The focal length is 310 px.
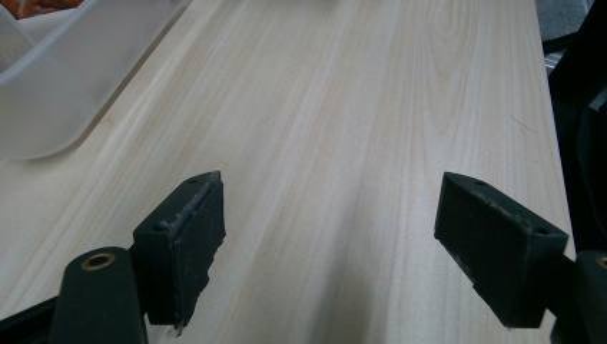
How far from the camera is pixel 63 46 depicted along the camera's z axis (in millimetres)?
121

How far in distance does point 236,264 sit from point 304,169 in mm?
54

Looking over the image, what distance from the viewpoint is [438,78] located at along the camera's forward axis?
0.194 metres

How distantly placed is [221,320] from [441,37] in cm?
21.9

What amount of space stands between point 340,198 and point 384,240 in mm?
28

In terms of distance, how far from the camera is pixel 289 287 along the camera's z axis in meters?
0.127

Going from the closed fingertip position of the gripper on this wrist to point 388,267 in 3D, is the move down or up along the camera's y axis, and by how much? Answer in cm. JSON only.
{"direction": "down", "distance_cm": 3.4}

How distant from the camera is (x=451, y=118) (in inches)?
7.06

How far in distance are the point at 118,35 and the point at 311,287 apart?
0.478 ft

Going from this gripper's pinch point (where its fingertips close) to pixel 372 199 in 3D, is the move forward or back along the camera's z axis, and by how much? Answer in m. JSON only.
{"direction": "forward", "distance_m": 0.036}

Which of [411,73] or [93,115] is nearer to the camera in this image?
[93,115]

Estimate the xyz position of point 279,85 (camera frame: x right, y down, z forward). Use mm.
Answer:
(-14, -50, 179)

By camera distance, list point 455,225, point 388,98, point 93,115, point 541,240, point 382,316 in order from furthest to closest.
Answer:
point 388,98
point 93,115
point 382,316
point 455,225
point 541,240

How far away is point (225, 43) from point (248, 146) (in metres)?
0.078

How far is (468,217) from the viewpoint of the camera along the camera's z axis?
0.269 ft

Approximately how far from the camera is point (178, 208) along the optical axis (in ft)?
0.231

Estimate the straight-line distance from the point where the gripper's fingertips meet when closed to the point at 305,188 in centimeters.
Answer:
3.7

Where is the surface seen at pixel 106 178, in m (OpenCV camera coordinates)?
(-0.090, 0.003, 0.142)

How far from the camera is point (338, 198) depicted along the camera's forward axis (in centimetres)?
14.8

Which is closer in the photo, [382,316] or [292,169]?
[382,316]

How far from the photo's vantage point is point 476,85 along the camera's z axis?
19.5 cm

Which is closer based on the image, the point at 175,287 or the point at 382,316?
the point at 175,287

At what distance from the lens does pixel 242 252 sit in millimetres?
132

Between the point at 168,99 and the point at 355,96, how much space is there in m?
0.104

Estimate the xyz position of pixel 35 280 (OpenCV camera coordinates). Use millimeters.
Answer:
(-104, 42, 119)

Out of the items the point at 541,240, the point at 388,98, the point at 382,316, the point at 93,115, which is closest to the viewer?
the point at 541,240

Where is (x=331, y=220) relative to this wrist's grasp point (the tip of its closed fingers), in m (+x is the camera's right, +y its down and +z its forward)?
(0.003, 0.014, 0.029)
